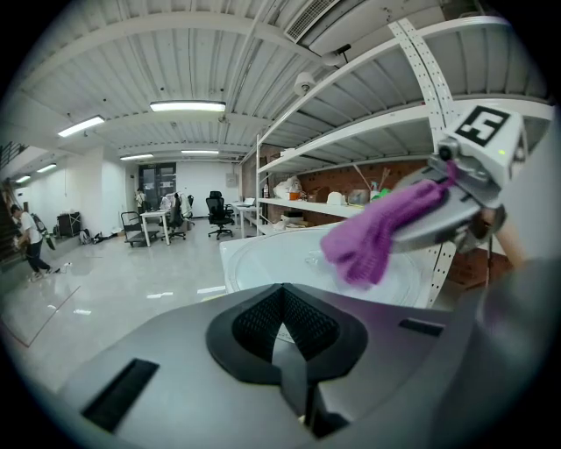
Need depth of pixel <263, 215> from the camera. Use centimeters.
280.0 cm
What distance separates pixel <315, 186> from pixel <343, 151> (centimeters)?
86.1 cm
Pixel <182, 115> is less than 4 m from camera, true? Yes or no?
Yes
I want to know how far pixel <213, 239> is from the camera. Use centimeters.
306.4 cm
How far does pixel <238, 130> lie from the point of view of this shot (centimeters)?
323.8 cm
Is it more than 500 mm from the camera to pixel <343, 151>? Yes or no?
Yes
